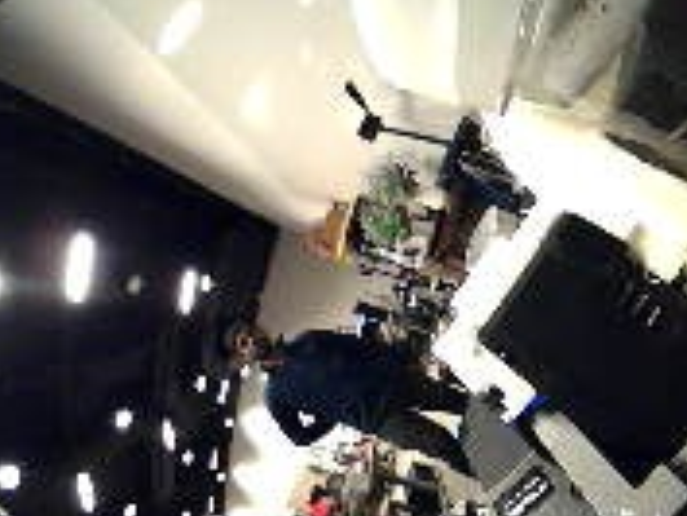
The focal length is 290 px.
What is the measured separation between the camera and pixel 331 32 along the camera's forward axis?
78.4cm

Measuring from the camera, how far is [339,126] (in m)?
1.415

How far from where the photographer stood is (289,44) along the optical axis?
89.3 centimetres

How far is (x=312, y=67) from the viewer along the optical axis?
0.997 meters

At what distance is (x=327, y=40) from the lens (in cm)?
82.5
